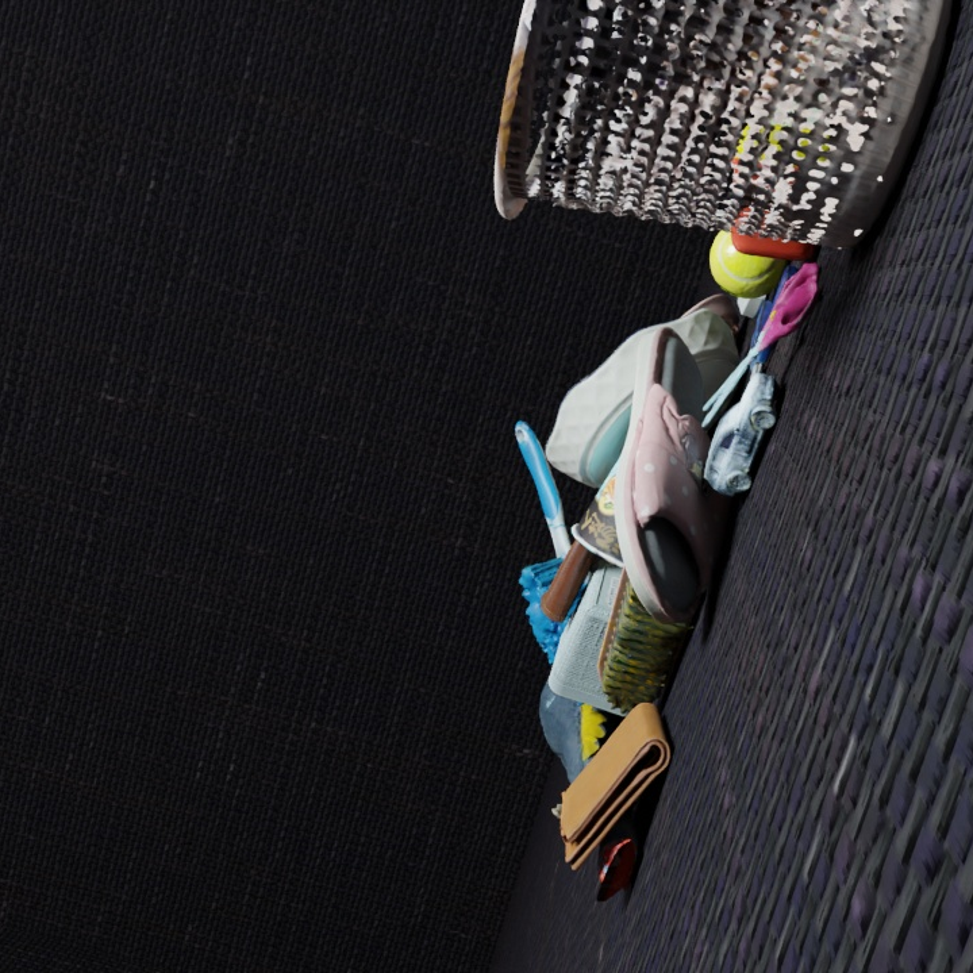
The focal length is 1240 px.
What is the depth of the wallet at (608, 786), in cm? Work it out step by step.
Edge pixels: (662, 723), (561, 839)
True span across the line of sight: about 11.0 cm
Span in the image = sqrt((662 - 561)^2 + (839 - 723)^2) = 154 px
Depth = focal length * true span / span in the image = 1240 * 11.0 / 154 = 88.6 cm
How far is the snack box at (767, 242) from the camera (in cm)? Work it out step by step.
Edge pixels: (742, 134), (814, 259)
True span across the line of sight: about 10.1 cm
Span in the image = sqrt((814 - 742)^2 + (259 - 134)^2) = 144 px
Depth = focal length * true span / span in the image = 1240 * 10.1 / 144 = 87.0 cm
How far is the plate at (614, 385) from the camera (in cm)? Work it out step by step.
Edge pixels: (551, 465), (729, 321)
True span across the line of sight: about 20.8 cm
Span in the image = sqrt((729 - 551)^2 + (465 - 321)^2) = 229 px
Depth = focal length * true span / span in the image = 1240 * 20.8 / 229 = 112.6 cm
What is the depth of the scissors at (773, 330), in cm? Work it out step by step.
Edge pixels: (813, 262), (705, 428)
True span across the line of sight: about 13.3 cm
Span in the image = sqrt((813 - 705)^2 + (428 - 262)^2) = 198 px
Depth = focal length * true span / span in the image = 1240 * 13.3 / 198 = 83.3 cm
